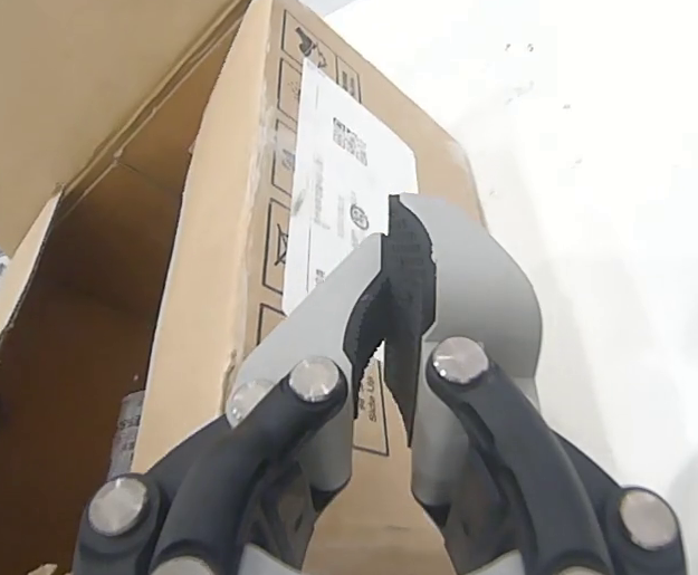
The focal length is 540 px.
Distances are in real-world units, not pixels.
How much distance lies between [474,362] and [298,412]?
0.091ft

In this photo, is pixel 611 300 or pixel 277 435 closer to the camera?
pixel 277 435

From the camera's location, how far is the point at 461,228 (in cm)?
10.7

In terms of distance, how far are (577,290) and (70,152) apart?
29.1cm

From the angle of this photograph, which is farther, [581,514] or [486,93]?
[486,93]

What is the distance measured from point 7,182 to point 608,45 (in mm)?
374

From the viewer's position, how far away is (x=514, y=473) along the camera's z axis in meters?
0.070

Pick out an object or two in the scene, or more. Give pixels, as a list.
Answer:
- box wall (216, 249)
- white label (340, 172)

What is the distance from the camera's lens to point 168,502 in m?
0.076

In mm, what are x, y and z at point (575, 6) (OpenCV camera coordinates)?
(140, -176, 308)

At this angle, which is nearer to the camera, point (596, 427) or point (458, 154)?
point (596, 427)

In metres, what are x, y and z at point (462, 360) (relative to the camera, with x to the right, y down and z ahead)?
(0.017, 0.012, 0.084)

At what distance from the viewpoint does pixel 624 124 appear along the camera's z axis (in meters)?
0.253

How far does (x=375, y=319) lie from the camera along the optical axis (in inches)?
4.39

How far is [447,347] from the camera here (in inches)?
3.36

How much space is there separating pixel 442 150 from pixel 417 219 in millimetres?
187

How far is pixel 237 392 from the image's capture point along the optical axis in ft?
0.289

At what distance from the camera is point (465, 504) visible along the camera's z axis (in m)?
0.085
